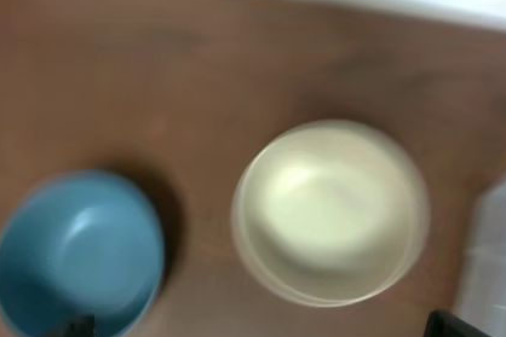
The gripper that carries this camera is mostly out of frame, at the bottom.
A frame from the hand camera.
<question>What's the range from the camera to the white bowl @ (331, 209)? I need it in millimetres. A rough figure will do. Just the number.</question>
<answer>421</answer>
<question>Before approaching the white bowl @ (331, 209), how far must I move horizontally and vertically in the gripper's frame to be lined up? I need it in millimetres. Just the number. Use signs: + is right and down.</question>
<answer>+86, +128</answer>
